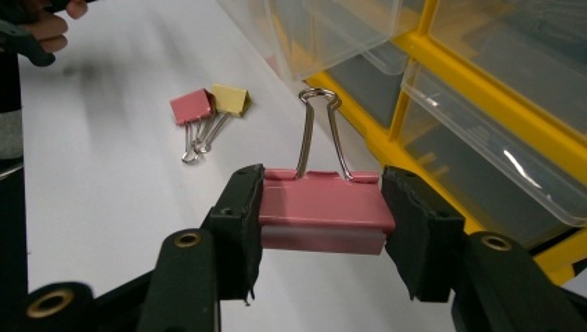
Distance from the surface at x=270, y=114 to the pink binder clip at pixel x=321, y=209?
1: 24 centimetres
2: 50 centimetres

1

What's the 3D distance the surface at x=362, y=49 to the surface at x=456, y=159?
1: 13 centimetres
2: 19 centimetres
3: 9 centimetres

3

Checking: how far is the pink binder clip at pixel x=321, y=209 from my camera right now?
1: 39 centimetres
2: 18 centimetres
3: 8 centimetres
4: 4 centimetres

3

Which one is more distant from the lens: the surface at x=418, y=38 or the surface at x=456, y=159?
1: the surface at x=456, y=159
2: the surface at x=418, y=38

1

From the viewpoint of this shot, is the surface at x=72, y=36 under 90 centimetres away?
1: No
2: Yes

2

